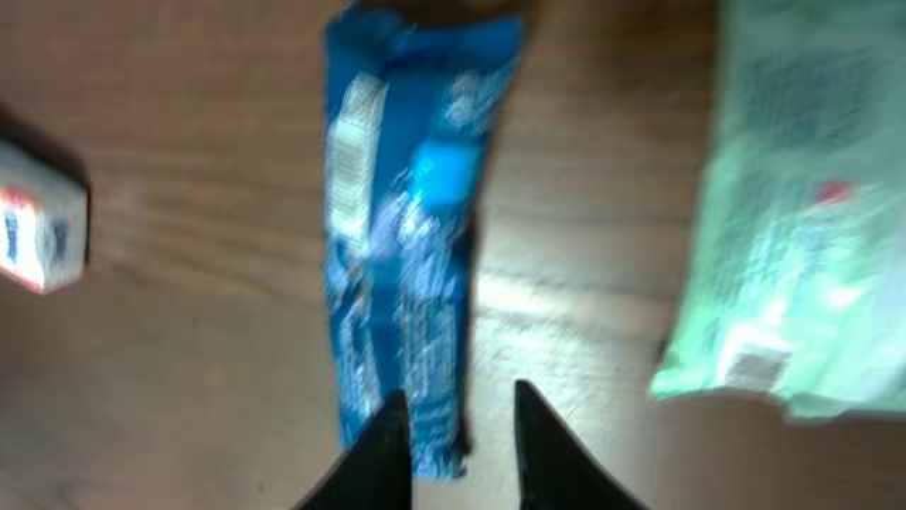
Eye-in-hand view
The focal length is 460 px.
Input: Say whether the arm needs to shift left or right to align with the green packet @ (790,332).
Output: right
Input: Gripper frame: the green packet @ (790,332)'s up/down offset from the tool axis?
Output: up by 0.1 inches
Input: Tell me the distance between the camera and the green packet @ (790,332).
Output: 4.7 inches
